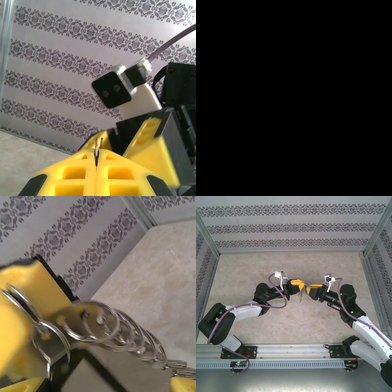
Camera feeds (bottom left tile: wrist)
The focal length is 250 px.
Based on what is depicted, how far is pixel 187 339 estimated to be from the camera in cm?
43.3

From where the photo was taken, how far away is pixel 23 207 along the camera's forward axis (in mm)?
733

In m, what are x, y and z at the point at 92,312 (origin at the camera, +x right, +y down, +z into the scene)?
(-0.002, 0.008, 0.104)

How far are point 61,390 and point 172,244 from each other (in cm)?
65.5

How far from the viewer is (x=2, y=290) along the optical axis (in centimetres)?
10.4

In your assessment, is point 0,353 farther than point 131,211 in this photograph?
No

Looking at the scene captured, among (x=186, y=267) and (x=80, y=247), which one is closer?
(x=186, y=267)

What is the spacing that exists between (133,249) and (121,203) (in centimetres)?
16.6

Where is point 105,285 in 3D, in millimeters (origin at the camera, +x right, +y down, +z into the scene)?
(23, -29, 811)

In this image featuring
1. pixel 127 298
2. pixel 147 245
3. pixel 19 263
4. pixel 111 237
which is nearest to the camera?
pixel 19 263

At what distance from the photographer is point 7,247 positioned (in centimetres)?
72.7

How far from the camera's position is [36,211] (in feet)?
2.461

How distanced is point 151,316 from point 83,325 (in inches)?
18.13

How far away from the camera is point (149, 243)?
80.4 centimetres

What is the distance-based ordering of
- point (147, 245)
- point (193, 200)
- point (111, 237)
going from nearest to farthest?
point (193, 200)
point (147, 245)
point (111, 237)

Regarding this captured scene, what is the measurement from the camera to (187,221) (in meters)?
0.740

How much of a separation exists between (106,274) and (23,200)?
1.157 feet

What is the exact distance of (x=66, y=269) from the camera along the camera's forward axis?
816 mm

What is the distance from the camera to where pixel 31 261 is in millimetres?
131

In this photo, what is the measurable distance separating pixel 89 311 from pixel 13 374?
43 millimetres

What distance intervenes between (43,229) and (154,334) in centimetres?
47.5

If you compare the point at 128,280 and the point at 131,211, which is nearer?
the point at 128,280

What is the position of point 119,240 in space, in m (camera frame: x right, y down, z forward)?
(0.077, -0.188, 0.889)
